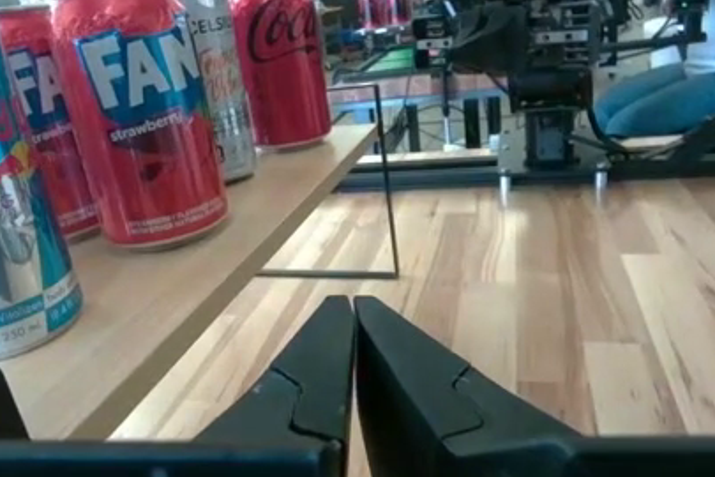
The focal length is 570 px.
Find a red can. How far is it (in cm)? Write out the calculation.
Location: (119, 23)
Endpoints: (76, 128), (204, 96)
Apparent span = √((204 - 76)² + (128 - 96)²) = 132 px
Real span ≈ 5.9 cm
Distance = focal length × real span / apparent span = 570 × 5.9 / 132 = 25.5 cm
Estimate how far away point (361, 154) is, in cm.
43.9
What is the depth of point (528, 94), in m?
0.66
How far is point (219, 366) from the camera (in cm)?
44.2
